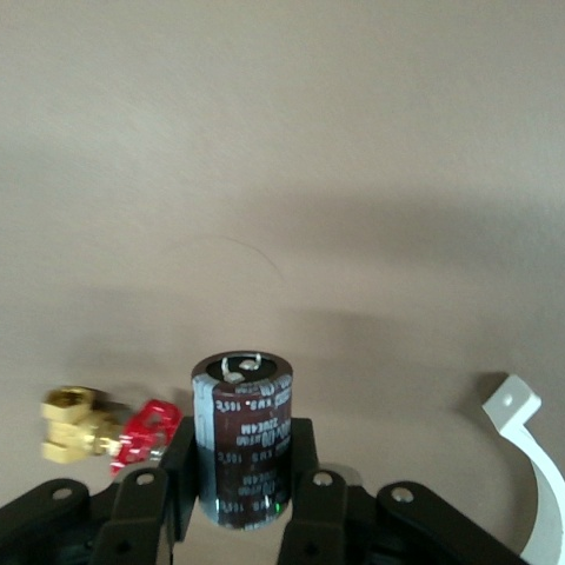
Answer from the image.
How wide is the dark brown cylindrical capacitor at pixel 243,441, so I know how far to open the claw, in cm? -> 2.8cm
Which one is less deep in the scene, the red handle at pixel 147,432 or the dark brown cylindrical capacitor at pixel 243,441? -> The dark brown cylindrical capacitor
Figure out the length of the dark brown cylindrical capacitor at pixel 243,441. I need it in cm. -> 5.3cm
